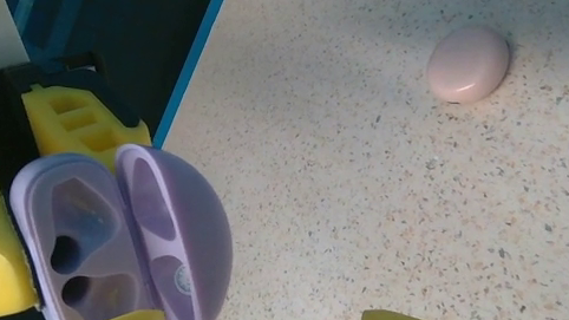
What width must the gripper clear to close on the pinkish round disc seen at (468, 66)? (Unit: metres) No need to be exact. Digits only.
0.05
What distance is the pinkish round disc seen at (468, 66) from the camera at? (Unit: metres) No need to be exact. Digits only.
0.27
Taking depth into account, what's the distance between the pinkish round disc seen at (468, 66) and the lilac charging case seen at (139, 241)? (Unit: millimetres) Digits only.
236
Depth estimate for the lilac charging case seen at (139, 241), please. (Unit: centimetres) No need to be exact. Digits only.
11
